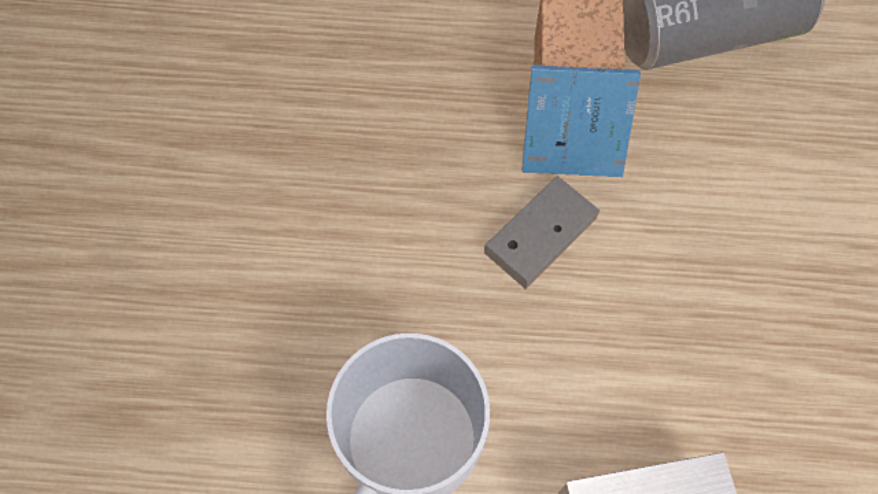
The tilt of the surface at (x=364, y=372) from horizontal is 88°.
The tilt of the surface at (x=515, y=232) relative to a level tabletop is 0°.
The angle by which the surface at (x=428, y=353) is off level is 89°.
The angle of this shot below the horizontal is 66°.
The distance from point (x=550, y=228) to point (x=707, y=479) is 17.8 cm.
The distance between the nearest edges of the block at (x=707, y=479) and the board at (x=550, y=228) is 12.5 cm.
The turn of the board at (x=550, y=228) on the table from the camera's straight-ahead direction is 44°.
